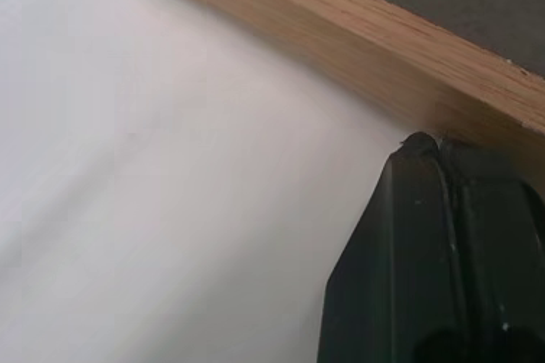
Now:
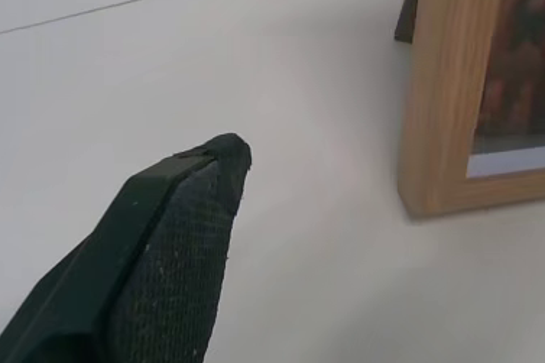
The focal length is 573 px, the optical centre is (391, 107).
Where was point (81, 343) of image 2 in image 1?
on the gripper
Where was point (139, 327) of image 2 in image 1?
on the gripper
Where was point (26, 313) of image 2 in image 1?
on the gripper
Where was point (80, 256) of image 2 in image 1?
on the gripper
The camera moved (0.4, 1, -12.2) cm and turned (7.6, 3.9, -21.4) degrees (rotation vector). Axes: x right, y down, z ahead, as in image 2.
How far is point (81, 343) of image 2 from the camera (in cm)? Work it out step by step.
Match in image 1: it moves with the camera, so can't triangulate
Estimated depth ~ 5.6 cm
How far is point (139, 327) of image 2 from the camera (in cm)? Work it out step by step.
Match in image 1: it moves with the camera, so can't triangulate
Estimated depth ~ 6.3 cm
